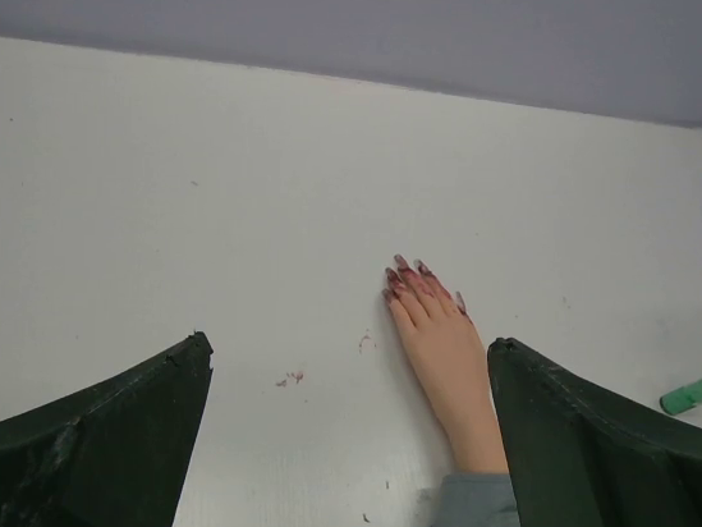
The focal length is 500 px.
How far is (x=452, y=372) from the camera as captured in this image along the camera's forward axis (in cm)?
42.7

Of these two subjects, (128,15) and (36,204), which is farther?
(128,15)

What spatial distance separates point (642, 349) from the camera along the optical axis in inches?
21.73

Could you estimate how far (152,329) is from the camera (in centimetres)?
43.5

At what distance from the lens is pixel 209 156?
1.837 feet

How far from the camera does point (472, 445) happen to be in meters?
0.392

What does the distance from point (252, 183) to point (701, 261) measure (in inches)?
23.88

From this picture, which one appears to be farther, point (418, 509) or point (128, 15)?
point (128, 15)

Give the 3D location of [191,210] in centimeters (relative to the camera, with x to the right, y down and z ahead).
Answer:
(-16.1, -5.3, 51.4)

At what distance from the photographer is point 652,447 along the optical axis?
0.066 m

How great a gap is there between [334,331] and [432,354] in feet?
0.317

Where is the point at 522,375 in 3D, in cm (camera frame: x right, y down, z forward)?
(4.1, 2.7, 11.6)

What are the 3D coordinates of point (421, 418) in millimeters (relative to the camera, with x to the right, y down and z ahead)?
(64, 140, 444)

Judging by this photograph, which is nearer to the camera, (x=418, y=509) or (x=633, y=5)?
(x=418, y=509)

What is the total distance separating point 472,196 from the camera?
0.626 metres

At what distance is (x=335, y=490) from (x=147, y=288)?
0.241 meters

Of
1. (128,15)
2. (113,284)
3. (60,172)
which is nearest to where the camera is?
(113,284)

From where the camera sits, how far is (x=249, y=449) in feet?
1.305

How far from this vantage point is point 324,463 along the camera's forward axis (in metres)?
0.404

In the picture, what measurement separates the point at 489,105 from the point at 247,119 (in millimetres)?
364

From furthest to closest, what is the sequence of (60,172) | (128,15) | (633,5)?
(633,5) > (128,15) > (60,172)

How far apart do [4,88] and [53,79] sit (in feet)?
0.155
